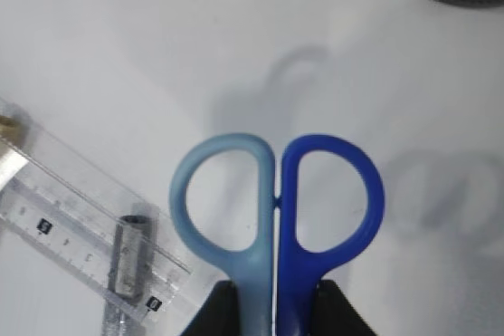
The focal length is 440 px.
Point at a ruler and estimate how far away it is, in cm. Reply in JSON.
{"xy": [49, 195], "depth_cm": 17.7}
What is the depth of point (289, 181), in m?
0.107
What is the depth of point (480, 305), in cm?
16.7
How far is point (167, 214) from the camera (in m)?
0.176
